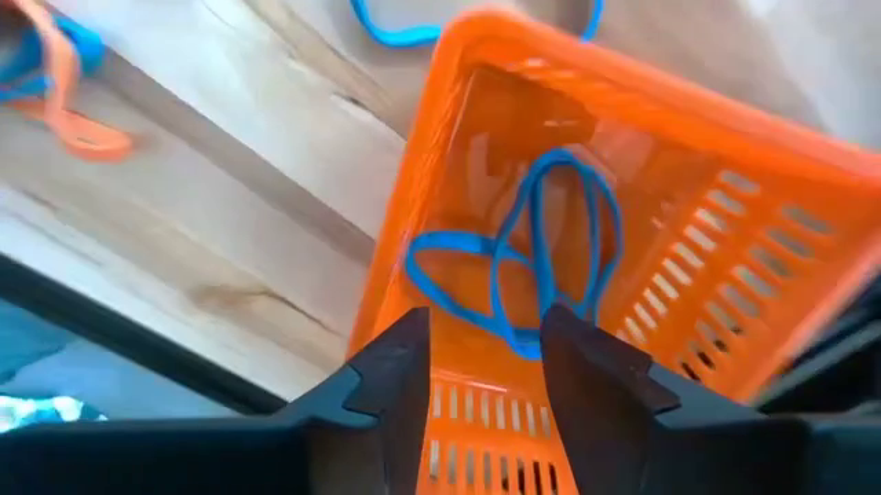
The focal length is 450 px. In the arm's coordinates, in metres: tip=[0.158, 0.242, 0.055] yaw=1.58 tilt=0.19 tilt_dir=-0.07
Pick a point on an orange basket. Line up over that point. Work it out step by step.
Orange basket: pixel (604, 164)
Where the gripper would land: (482, 216)
Gap right in the image ≈ 0.040 m
Gap up in the image ≈ 0.019 m
Image right, in the arm's axes = (cos(yaw), sin(yaw)) = (cos(1.58), sin(1.58)) = (-0.009, 1.000)
Image up, in the arm's axes = (-sin(yaw), cos(yaw)) = (-1.000, -0.009)
Move = gap right · image right + gap up · image up = 0.040 · (-0.009, 1.000) + 0.019 · (-1.000, -0.009) = (-0.019, 0.040) m
Goal = tip + move = (0.158, 0.242) + (-0.019, 0.040) = (0.139, 0.282) m
Distance to move = √((-0.019)² + 0.040²) = 0.044 m
Lined up to begin with (within 0.02 m)? 0.044 ≥ 0.02, so no
